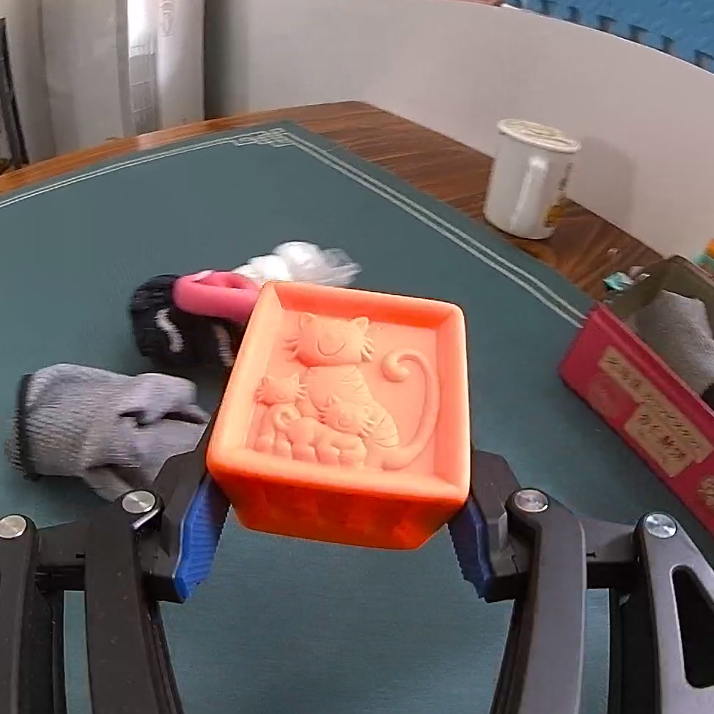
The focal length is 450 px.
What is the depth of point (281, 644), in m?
0.147
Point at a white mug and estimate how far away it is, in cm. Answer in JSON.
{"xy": [531, 177], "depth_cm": 37.1}
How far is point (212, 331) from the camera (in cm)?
24.7
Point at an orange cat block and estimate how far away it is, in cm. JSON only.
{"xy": [347, 405], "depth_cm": 9.4}
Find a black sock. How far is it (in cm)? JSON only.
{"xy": [168, 324], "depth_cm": 24.1}
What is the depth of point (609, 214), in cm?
48.3
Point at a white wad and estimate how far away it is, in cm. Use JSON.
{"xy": [303, 262], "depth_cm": 29.8}
